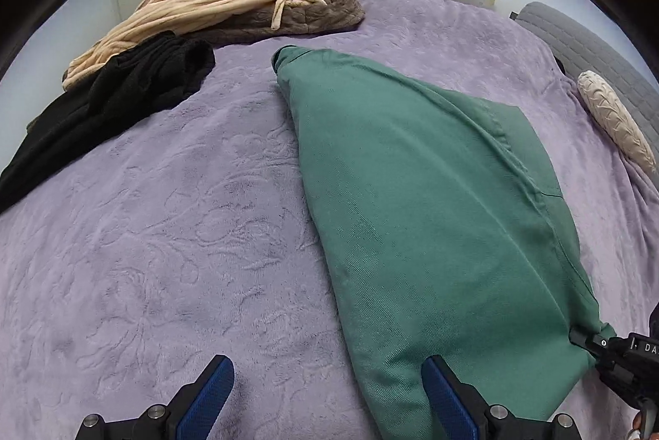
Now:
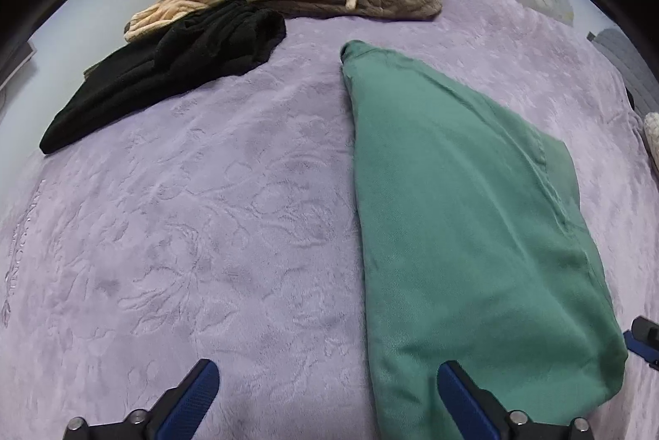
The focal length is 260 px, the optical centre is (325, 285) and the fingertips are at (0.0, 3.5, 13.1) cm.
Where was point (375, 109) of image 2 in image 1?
[317, 107]
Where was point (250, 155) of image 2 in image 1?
[188, 184]
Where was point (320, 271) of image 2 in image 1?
[280, 292]
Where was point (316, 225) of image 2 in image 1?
[267, 244]
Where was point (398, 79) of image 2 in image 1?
[338, 74]
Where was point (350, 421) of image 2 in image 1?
out of view
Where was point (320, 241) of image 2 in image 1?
[274, 260]
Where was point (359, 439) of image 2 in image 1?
out of view
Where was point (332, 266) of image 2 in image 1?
[291, 285]
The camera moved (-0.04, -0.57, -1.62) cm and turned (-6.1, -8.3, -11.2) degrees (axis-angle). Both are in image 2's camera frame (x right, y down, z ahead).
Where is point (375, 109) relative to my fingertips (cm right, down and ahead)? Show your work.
In image 1: (317, 107)
Lens distortion: too large to triangulate
Estimated depth ≈ 15.3 cm
Right of the camera ≈ 3.6 cm
Down from the camera ≈ -12.6 cm
From the fingertips = (right, down, depth) - fingertips = (3.6, -12.6, 15.3) - (0.0, 3.5, 13.1) = (3.6, -16.1, 2.2) cm
Between the fingers? no
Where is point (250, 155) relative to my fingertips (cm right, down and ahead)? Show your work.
In image 1: (188, 184)
Lens distortion: too large to triangulate
Estimated depth ≈ 18.2 cm
Right of the camera ≈ -6.0 cm
Down from the camera ≈ -10.3 cm
From the fingertips = (right, down, depth) - fingertips = (-6.0, -10.3, 18.2) - (0.0, 3.5, 13.1) = (-6.0, -13.8, 5.1) cm
Between the fingers? no
